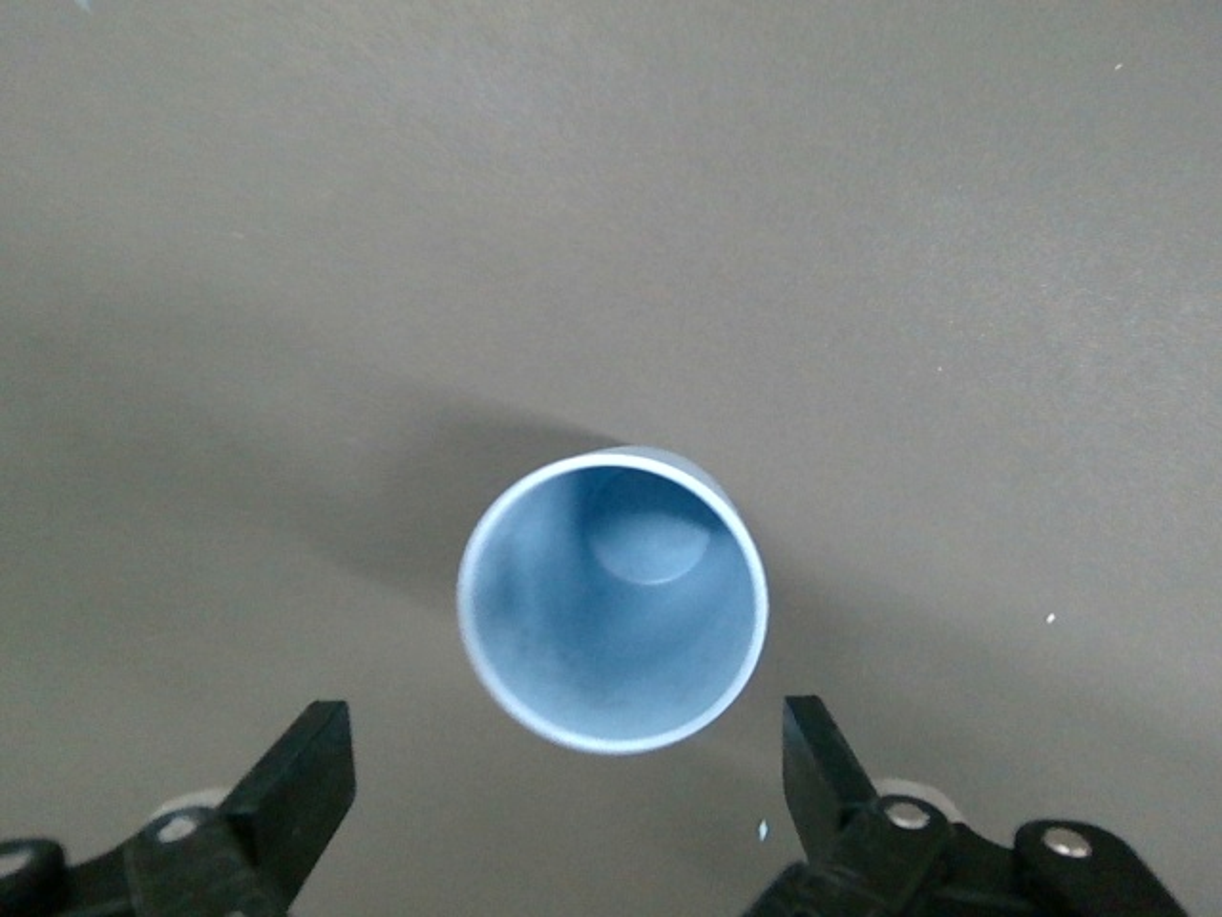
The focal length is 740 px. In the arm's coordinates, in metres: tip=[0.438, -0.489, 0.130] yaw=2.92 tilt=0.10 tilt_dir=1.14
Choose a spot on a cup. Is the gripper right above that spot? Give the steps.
Cup: at (613, 587)
Going straight down, the gripper lands at: (596, 570)
Error right in the image ~ 0.006 m
Error up in the image ~ -0.007 m
Image right, in the arm's axes = (cos(yaw), sin(yaw)) = (cos(2.92), sin(2.92)) = (-0.976, 0.220)
Image up, in the arm's axes = (-sin(yaw), cos(yaw)) = (-0.220, -0.976)
Move = error right * image right + error up * image up = 0.006 * (-0.976, 0.220) + (-0.007) * (-0.220, -0.976) = (-0.004, 0.008) m
New position = tip + move = (0.438, -0.489) + (-0.004, 0.008) = (0.434, -0.481) m
Distance to move = sqrt((-0.004)**2 + 0.008**2) = 0.009 m
Lined up (within 0.02 m)? 0.009 < 0.02, so yes
